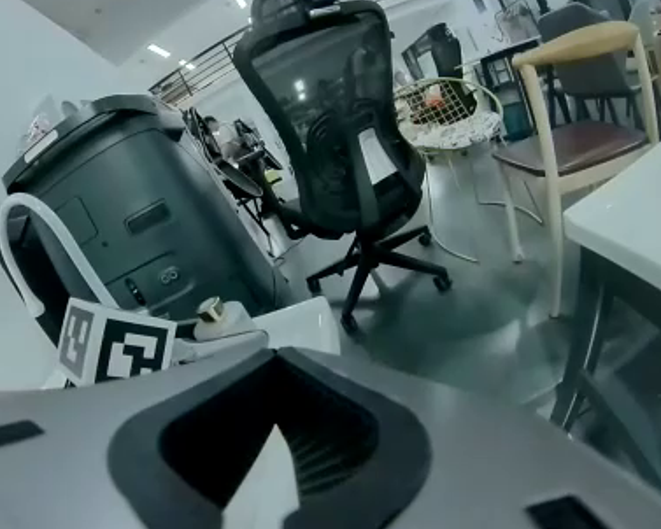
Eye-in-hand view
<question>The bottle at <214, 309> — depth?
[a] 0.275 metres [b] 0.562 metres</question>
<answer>a</answer>
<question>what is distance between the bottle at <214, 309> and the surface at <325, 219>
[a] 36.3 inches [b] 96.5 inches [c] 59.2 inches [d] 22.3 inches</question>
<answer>d</answer>
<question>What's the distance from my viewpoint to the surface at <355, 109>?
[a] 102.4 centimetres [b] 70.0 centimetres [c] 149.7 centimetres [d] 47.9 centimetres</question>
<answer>b</answer>
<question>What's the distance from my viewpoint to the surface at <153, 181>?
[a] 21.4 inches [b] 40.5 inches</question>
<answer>a</answer>
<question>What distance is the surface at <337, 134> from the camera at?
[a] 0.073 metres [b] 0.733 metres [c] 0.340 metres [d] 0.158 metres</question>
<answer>b</answer>
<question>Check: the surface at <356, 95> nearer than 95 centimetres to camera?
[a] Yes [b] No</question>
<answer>a</answer>
